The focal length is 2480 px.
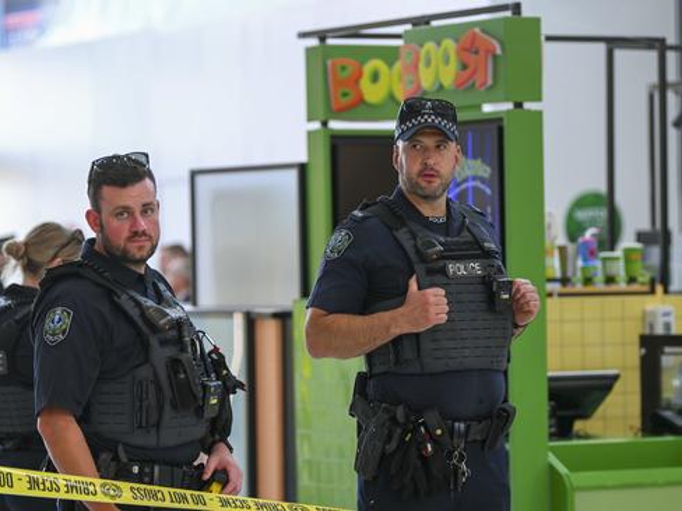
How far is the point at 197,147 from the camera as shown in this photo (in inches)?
871

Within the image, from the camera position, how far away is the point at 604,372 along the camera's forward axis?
31.7 feet

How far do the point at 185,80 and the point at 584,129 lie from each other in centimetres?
550

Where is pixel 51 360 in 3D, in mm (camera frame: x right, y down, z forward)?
(-583, 212, 4979)

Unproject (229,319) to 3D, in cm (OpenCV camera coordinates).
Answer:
(-49, 28, 1100)

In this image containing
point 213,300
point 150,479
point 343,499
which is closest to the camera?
point 150,479

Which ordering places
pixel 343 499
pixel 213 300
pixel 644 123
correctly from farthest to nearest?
pixel 644 123
pixel 213 300
pixel 343 499

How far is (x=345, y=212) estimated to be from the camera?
985 cm

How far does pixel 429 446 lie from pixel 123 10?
19188mm

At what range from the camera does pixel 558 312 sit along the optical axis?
10.7 m

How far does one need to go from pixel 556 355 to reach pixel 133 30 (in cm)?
1369

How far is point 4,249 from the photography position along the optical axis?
24.5ft

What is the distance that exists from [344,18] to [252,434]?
8911 millimetres

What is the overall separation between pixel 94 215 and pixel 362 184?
4682 mm

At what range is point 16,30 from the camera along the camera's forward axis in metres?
28.3

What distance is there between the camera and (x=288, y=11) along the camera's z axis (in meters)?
20.5

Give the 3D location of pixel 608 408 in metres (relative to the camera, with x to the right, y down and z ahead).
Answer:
(1.16, 0.66, 10.71)

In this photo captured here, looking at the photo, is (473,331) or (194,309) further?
(194,309)

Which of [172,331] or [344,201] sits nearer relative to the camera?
[172,331]

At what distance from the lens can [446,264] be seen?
230 inches

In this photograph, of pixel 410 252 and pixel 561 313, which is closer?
pixel 410 252

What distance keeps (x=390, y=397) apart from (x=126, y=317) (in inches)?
37.7

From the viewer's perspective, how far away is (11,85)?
1027 inches
